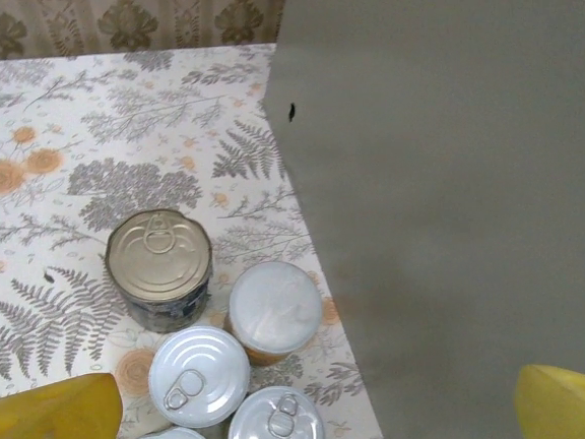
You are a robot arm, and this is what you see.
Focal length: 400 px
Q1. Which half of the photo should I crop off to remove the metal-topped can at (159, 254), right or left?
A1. left

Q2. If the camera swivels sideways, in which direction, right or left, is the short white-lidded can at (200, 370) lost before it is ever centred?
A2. right

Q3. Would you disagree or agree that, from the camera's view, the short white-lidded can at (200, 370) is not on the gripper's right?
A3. agree

